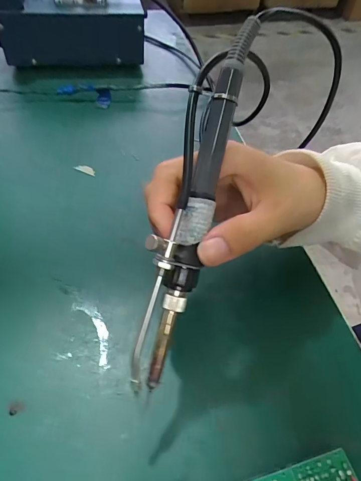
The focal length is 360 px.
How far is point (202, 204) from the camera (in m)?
0.166
